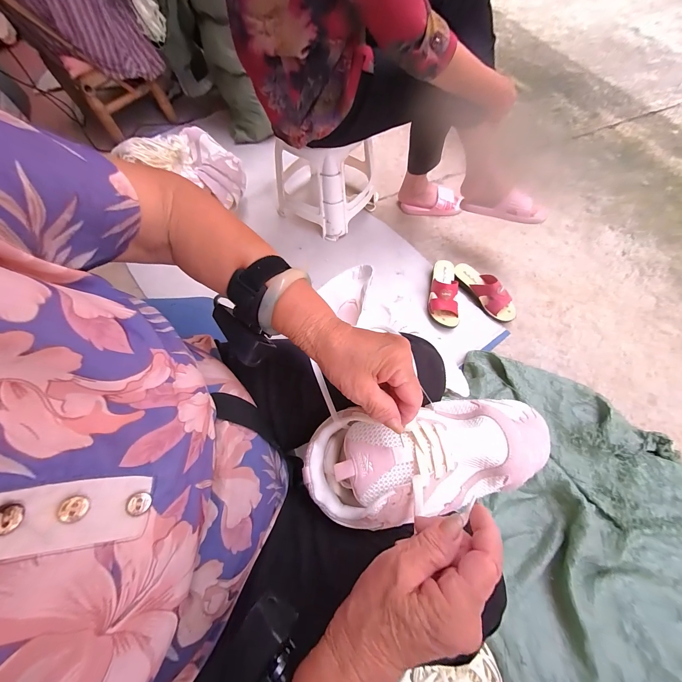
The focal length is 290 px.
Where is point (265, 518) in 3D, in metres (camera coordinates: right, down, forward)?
(-0.078, 0.181, 0.295)

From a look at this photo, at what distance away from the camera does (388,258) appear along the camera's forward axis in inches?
37.72

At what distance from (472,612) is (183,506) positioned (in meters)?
0.189

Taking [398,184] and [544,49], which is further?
[544,49]

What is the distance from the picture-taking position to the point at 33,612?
0.440ft

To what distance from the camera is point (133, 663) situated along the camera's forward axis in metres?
0.156

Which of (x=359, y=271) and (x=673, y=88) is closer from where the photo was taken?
(x=359, y=271)

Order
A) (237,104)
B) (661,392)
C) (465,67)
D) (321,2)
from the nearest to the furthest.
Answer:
(321,2), (465,67), (661,392), (237,104)

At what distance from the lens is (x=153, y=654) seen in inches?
6.57

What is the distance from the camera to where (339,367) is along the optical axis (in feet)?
0.756

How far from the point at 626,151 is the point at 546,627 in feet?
5.708

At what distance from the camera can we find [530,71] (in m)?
1.556

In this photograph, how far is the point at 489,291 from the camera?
0.840 metres

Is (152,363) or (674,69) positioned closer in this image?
(152,363)

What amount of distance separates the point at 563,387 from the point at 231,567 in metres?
0.866

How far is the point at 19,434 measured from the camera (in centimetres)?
14.0

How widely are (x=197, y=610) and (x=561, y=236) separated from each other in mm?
1319

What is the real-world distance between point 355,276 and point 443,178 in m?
0.848

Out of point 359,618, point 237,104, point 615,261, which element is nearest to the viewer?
point 359,618

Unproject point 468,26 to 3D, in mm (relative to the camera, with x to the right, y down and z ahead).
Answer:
(269, -667, 611)

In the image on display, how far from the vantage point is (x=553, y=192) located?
1.153 metres

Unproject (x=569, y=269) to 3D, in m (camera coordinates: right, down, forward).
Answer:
(0.760, -0.237, 0.958)

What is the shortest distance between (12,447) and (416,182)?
1104mm
